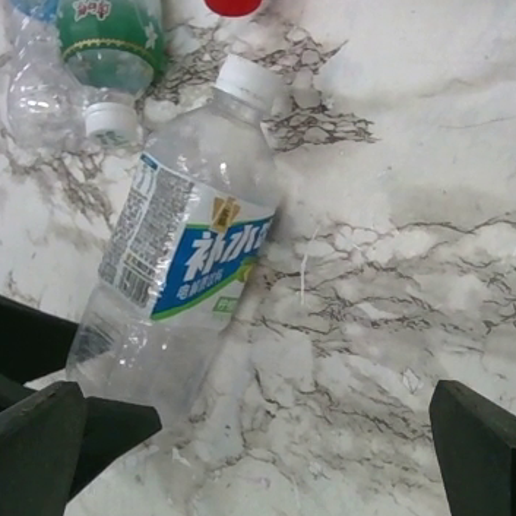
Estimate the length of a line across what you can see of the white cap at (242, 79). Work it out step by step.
Actual span ≈ 2.9 cm
Opposite edges: (222, 69), (278, 97)
Apparent span = √((278 − 222)² + (97 − 69)²) = 63 px
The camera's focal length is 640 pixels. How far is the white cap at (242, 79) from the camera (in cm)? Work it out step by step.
Depth = focal length × actual span ÷ apparent span = 640 × 2.9 ÷ 63 = 29.5 cm
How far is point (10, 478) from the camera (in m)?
0.109
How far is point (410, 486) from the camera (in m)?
0.280
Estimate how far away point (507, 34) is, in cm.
26.8
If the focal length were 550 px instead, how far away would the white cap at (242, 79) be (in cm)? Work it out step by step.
Depth = focal length × actual span ÷ apparent span = 550 × 2.9 ÷ 63 = 25.3 cm
